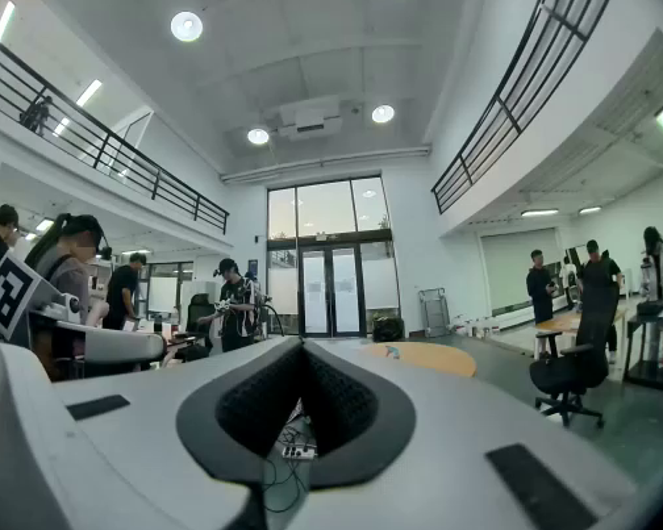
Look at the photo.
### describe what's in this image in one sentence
A wide-angle view of a bright two-level workspace with white walls, black railings on the upper level, glass doors at the back, several people standing around, and a dark gripper-like part on a pale surface in the foreground.

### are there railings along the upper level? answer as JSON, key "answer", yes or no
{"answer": "yes"}

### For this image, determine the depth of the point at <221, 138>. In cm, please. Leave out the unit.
438

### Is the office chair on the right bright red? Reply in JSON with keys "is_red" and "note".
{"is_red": false, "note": "The office chair on the right is black, not red."}

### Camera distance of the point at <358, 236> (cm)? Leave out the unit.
508

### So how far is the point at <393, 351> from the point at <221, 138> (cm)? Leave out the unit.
623

